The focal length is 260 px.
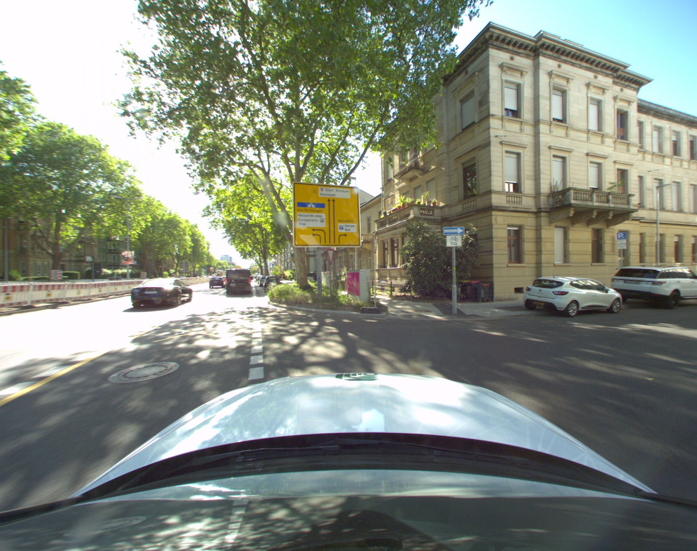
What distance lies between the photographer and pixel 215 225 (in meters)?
43.4

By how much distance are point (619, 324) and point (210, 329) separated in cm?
1225

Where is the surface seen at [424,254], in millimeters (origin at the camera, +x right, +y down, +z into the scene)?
(3826, -1040, 14064)

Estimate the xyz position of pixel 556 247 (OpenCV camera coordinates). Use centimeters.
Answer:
(1143, -149, 1466)

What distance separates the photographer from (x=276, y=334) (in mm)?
6647

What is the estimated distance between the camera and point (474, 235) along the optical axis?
15.0m

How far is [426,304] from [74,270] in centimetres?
7070

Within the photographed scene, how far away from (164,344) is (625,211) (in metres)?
22.0

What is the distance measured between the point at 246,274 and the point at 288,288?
828 cm

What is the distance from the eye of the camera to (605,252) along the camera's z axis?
15620mm

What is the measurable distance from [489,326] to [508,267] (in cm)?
727

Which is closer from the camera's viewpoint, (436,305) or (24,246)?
(436,305)

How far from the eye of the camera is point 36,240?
133 ft

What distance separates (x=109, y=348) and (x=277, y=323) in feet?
13.0

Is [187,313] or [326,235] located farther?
[326,235]

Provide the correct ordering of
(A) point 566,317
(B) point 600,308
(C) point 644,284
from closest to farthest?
(A) point 566,317, (B) point 600,308, (C) point 644,284

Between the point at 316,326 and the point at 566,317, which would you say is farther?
the point at 566,317

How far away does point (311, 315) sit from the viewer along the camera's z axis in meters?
10.1

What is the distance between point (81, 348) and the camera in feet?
17.7

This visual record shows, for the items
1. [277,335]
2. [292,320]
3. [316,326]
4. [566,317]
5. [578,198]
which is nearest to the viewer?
[277,335]

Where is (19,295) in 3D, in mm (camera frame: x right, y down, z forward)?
(-13951, 897, 10905)

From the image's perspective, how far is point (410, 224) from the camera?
13.8m

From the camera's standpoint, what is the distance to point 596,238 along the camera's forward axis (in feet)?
52.0
